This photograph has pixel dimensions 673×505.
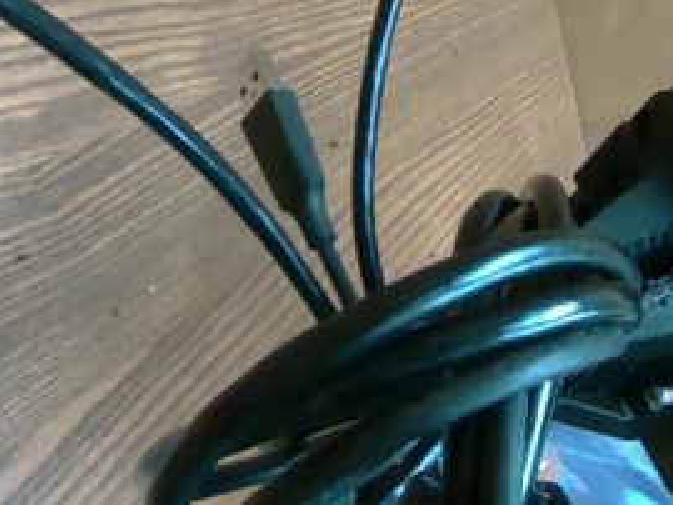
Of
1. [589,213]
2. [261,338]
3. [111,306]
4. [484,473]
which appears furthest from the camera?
[261,338]

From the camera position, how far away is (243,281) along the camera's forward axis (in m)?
0.430

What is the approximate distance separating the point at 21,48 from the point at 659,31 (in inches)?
25.81

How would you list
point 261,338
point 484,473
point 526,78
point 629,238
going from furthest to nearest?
point 526,78
point 261,338
point 629,238
point 484,473

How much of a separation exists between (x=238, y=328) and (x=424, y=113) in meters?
0.242

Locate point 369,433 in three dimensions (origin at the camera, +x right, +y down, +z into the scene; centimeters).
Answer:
(0.4, 1.9, 8.6)

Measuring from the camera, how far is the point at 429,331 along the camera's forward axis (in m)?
0.086

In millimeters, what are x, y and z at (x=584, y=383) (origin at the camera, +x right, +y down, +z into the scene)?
(59, 32, 188)

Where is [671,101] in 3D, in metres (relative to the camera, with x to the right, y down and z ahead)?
(0.087, -0.040, 0.200)

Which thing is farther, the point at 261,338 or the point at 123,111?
the point at 261,338

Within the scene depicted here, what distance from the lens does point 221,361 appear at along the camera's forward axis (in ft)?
1.359

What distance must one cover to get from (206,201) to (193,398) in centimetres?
9.4

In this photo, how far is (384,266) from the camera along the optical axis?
536 millimetres

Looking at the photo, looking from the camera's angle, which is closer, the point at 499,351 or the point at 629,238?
the point at 499,351

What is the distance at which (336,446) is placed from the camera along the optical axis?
87mm

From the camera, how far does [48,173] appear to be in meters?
0.347

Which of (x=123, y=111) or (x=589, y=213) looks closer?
(x=589, y=213)

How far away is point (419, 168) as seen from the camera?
1.908 ft

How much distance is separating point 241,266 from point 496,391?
13.82 inches

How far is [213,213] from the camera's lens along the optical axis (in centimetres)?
41.7

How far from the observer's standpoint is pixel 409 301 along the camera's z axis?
0.283 ft

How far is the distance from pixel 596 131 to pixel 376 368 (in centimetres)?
84.7

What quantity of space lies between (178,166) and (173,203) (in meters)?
0.018
